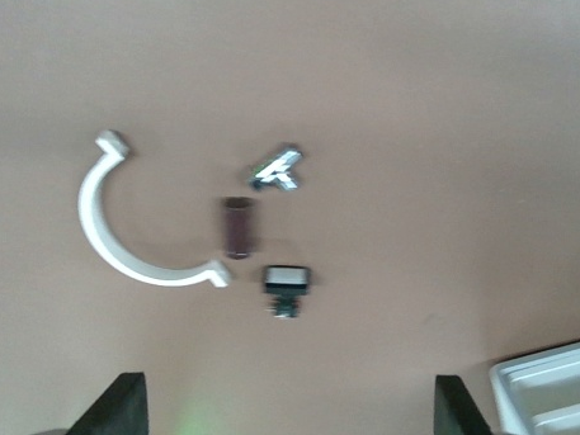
3D dist point (x=439, y=287) to point (x=534, y=403):
0.190 meters
real distance point (x=113, y=406) to point (x=42, y=53):
0.438 meters
point (x=116, y=187) or point (x=117, y=346) in front:
point (x=116, y=187)
camera depth of point (x=534, y=403):
0.574 meters
lens-to-point (x=42, y=53) distance:
0.472 meters
point (x=439, y=287) depth from viewpoint:
0.562 meters
depth of point (x=113, y=406):
0.131 meters
range point (x=117, y=346) to point (x=528, y=116):
0.540 meters
